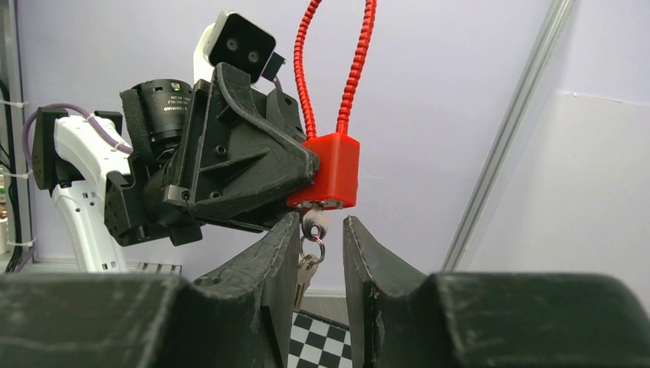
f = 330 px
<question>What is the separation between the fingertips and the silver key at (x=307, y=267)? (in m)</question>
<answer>0.021m.</answer>
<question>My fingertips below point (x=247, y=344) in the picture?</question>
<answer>No.</answer>
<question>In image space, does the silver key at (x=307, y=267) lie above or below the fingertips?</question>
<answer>Below.</answer>
